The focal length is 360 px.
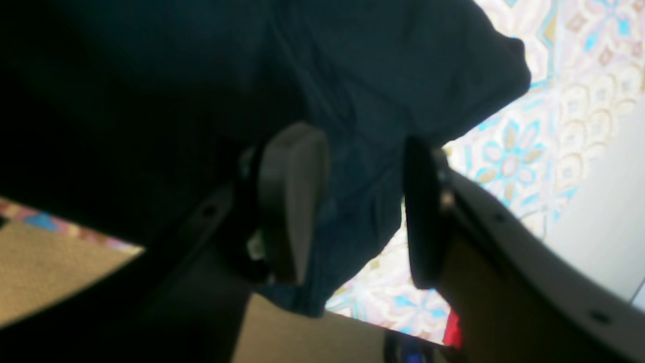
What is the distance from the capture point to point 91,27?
153mm

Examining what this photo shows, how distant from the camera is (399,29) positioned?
0.587ft

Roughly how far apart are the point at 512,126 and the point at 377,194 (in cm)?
12.8

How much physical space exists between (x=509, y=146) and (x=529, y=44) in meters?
0.07

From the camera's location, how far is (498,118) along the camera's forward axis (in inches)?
9.67

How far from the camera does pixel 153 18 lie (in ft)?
0.54

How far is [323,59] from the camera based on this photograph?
175 millimetres

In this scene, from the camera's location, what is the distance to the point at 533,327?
5.8 centimetres

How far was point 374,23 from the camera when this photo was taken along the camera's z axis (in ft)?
0.57

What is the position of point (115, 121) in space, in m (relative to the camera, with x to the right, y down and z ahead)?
(-0.089, -0.026, 0.161)

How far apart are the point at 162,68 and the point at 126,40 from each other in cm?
1.7

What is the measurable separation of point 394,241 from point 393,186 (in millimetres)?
65

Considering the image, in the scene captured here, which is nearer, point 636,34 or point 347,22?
point 347,22

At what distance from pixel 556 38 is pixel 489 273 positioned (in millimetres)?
246

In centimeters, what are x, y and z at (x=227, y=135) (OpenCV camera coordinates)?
(-4.5, -2.2, 17.6)

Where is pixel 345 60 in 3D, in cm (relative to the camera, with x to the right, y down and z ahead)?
(1.2, -6.0, 17.8)

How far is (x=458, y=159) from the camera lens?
247 millimetres

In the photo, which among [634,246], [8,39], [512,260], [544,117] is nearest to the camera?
[512,260]

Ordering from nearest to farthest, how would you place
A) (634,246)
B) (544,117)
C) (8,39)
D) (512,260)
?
(512,260), (8,39), (544,117), (634,246)

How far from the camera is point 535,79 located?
0.802 ft

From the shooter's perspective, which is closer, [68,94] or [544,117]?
[68,94]

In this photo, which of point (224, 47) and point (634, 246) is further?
point (634, 246)

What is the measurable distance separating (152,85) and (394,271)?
198 millimetres
